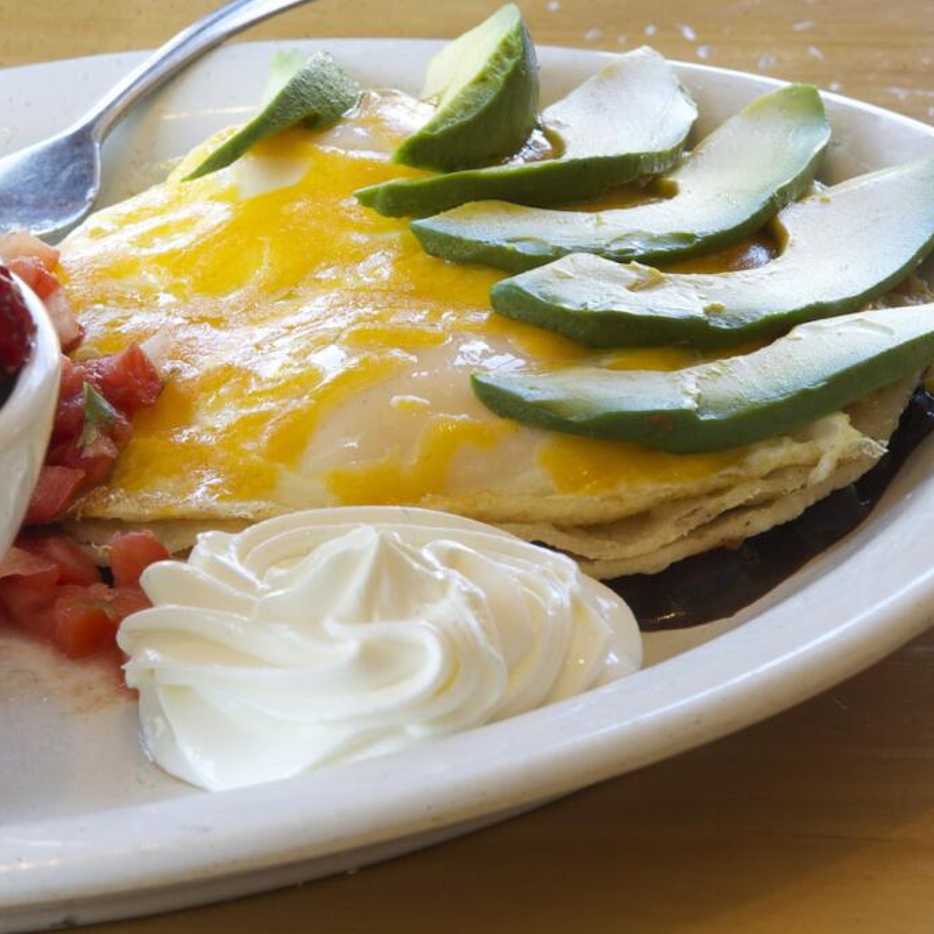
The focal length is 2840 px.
Could you estimate how far the metal fork is from the camera?
Answer: It's 60.6 cm away.
Camera-to-avocado slice at pixel (756, 379) range?
Answer: I'd say 46.7 cm.
Tell me: point (592, 304) or the whipped sour cream swirl, which is nearer the camera?
Answer: Pretty sure it's the whipped sour cream swirl.
What's the distance from my viewpoint to point (676, 6)?
Answer: Approximately 76.9 cm.
Say the depth of point (87, 306).
Answer: The camera is 51.9 cm from point (87, 306).
how far away is the avocado slice at pixel (756, 379) from the metal fork at pixel (72, 154)
Answer: It's about 19.3 cm.
